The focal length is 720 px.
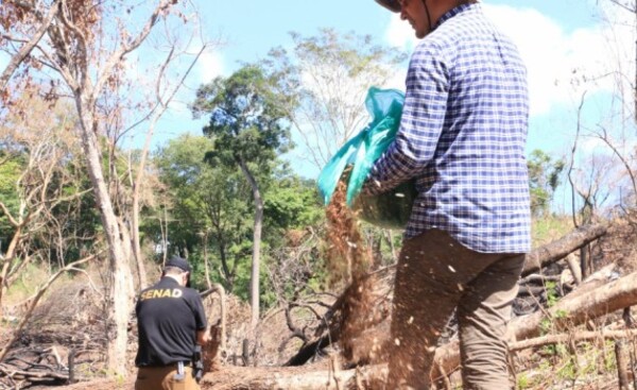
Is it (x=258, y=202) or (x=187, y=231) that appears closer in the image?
(x=258, y=202)

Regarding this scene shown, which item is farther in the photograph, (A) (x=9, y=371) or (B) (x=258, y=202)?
(B) (x=258, y=202)

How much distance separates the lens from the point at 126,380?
6.41 metres

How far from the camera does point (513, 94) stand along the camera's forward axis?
2.35 meters

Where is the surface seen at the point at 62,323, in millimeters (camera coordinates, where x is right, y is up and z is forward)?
(-5788, -2900, 16156)

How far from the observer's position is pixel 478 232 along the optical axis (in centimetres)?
223

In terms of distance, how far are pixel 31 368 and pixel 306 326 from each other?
6163 mm

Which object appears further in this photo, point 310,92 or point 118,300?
point 310,92

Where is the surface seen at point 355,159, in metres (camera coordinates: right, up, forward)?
(0.13, 0.13, 2.62)

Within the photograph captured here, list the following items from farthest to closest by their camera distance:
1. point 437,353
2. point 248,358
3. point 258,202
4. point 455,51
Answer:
point 258,202 > point 248,358 > point 437,353 > point 455,51

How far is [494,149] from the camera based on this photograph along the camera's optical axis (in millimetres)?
2279

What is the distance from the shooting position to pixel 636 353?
301cm

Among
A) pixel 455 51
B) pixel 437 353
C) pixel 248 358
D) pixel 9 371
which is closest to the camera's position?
pixel 455 51

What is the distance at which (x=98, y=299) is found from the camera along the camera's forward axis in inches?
631

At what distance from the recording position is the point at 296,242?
14484 millimetres

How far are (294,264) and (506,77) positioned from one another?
7.61 metres

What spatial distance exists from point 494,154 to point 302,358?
4417mm

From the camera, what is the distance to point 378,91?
2.70m

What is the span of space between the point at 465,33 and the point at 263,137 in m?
27.8

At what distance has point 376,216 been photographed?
263 centimetres

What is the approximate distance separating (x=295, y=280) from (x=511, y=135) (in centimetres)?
747

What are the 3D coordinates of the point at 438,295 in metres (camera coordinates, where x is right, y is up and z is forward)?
(0.39, -0.33, 2.34)

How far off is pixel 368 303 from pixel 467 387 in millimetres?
686
